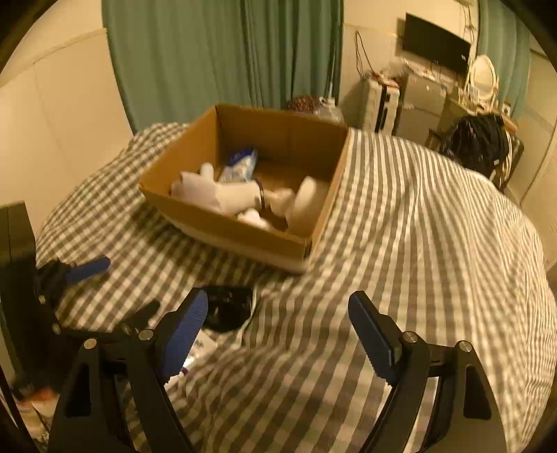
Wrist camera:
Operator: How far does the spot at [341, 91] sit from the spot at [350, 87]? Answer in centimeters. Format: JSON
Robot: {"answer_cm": 10.4}
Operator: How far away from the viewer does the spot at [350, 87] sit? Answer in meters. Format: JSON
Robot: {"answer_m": 1.631}
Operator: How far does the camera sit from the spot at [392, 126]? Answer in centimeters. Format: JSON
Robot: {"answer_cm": 145.1}
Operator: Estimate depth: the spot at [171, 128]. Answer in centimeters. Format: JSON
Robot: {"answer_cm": 38.1}
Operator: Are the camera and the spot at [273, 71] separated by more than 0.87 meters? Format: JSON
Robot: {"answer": true}
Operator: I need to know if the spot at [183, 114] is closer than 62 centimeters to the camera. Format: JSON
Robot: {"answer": false}
